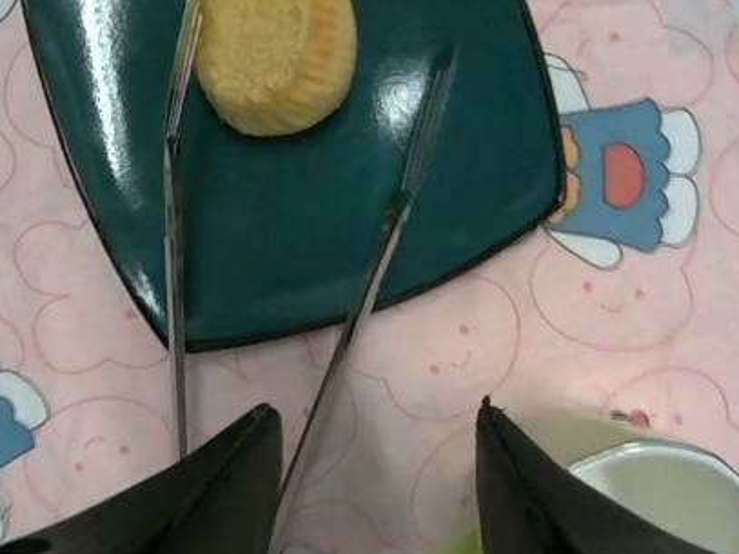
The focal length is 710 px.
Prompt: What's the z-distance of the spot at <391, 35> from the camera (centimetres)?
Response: 28.3 centimeters

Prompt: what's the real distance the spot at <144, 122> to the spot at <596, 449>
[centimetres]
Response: 21.0 centimeters

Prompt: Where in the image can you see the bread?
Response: <275, 40>

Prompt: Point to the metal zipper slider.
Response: can't see any metal zipper slider

